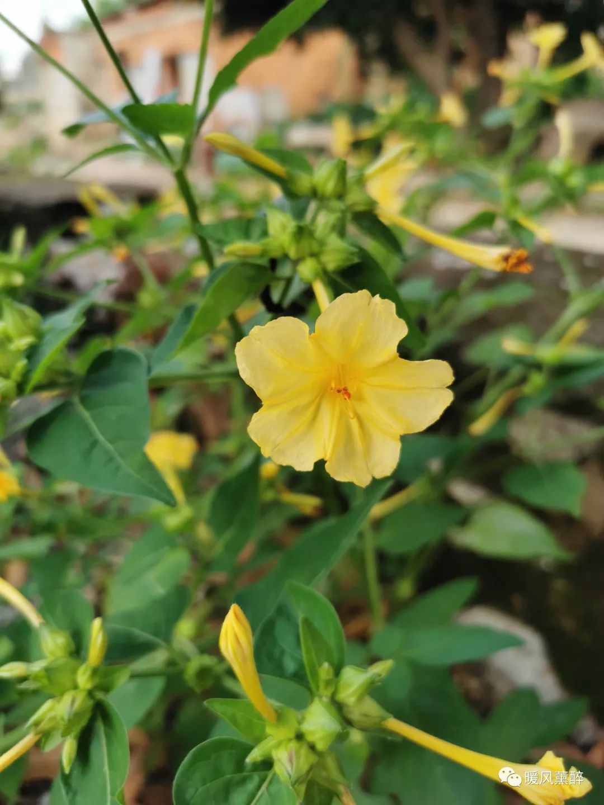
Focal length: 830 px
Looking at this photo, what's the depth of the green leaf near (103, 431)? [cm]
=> 11.4
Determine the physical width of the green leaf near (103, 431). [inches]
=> 0.8
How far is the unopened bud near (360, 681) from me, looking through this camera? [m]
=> 0.101
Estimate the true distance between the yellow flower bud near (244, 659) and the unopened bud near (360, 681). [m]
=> 0.015
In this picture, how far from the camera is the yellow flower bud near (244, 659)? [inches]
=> 3.8
